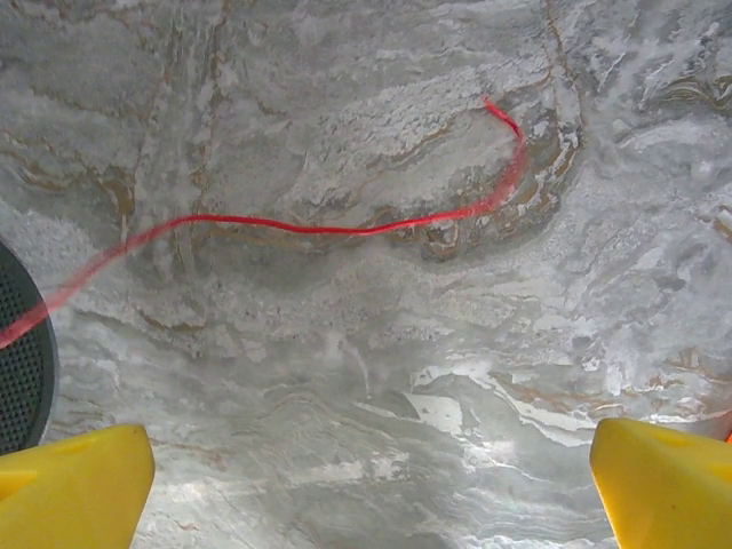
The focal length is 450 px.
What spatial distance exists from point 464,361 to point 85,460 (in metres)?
0.20

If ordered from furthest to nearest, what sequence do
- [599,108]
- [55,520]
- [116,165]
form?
[116,165] → [599,108] → [55,520]

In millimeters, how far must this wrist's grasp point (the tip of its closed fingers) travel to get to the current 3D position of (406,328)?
158

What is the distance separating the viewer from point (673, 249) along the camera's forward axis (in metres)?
0.23

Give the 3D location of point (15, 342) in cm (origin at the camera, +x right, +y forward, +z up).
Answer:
(-21.1, 26.5, -4.0)

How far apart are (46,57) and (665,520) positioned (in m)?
0.34

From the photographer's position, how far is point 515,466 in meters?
0.25

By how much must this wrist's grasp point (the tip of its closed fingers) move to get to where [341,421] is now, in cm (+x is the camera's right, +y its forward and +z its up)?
(-1.6, 16.4, -4.9)

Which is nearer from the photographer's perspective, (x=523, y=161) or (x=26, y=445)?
(x=523, y=161)

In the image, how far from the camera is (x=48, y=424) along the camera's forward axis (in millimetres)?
272

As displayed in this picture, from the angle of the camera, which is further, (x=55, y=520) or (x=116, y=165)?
(x=116, y=165)

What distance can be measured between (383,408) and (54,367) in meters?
0.20

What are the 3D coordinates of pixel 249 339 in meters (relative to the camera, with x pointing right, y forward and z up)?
(-0.068, 0.258, -0.037)

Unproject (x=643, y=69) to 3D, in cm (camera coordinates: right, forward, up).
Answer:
(14.3, 23.0, 10.7)

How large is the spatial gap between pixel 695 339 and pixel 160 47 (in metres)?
0.34

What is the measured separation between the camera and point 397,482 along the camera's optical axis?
10.12 inches

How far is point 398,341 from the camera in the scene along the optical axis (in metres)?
0.25

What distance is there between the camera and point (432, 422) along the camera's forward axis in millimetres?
253

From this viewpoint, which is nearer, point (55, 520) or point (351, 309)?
point (55, 520)

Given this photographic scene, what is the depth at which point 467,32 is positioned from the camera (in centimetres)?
23.6

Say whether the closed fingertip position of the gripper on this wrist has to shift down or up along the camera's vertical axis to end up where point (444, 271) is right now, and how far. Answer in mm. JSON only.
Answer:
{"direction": "up", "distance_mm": 37}

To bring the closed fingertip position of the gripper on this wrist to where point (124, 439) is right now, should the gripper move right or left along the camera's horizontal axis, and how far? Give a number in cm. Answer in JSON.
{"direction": "left", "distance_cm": 4.8}

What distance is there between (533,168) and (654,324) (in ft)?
0.35

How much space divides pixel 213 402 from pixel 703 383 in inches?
10.81

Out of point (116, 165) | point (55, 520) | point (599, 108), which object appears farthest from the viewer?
point (116, 165)

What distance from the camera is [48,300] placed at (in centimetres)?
26.7

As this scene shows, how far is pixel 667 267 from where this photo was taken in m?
0.24
